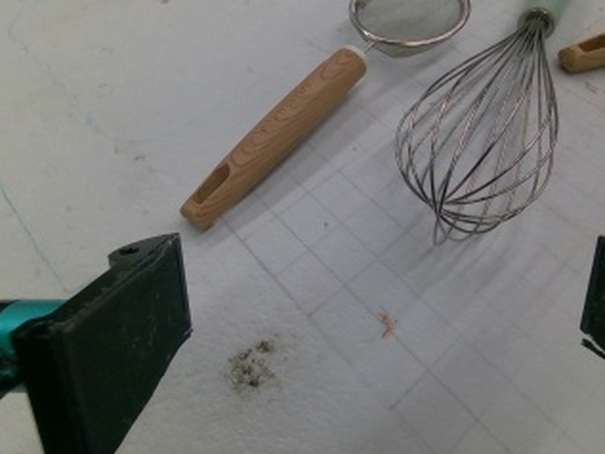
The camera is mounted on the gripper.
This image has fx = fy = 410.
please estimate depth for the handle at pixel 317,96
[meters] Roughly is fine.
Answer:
Approximately 0.20 m
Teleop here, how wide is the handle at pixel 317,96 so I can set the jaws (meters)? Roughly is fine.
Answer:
Approximately 0.02 m
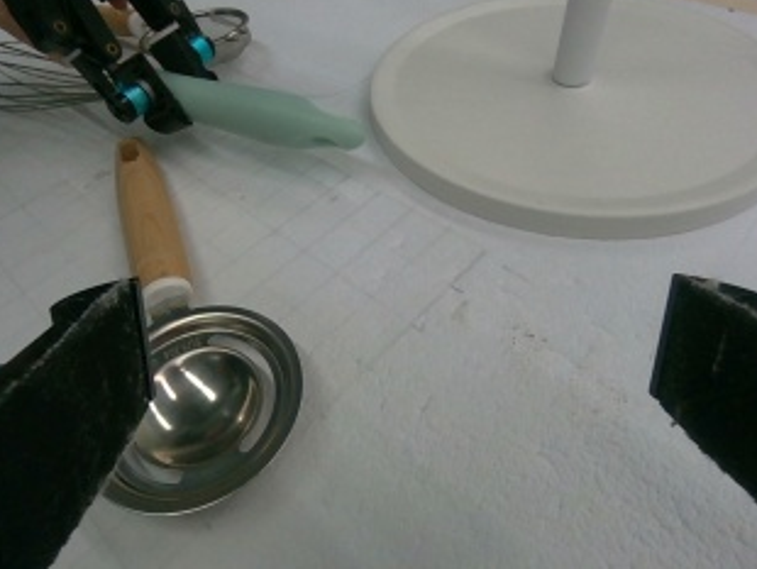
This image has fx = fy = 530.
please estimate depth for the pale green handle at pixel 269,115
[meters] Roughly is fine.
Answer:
Approximately 0.25 m
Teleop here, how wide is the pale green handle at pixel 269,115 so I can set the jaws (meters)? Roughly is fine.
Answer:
Approximately 0.02 m
